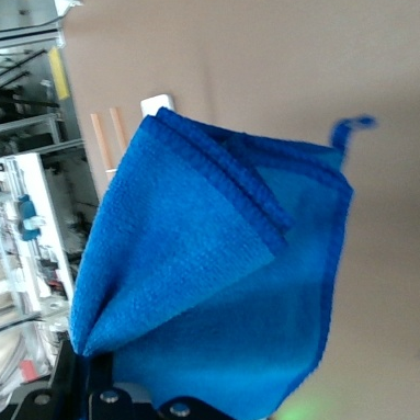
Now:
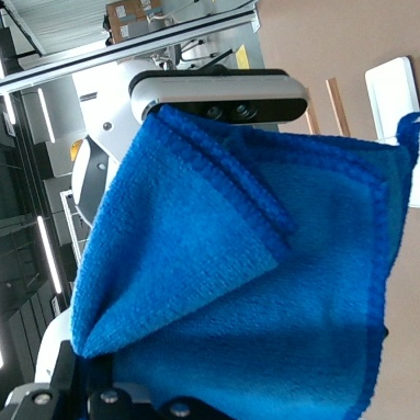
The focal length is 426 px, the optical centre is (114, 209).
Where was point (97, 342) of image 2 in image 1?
moved
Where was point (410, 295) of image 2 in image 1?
hidden
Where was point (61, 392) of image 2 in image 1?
on the gripper
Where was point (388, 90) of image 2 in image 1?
hidden
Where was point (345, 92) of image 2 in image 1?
[130, 114]
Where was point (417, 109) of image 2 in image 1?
hidden
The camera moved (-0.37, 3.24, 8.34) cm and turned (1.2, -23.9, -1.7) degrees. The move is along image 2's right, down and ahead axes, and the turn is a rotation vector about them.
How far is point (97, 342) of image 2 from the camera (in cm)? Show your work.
Same point in image 1: it moved, so can't triangulate
Depth ≈ 13.7 cm
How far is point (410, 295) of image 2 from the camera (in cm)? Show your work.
Same point in image 1: hidden, so can't triangulate
Depth ≈ 78.2 cm
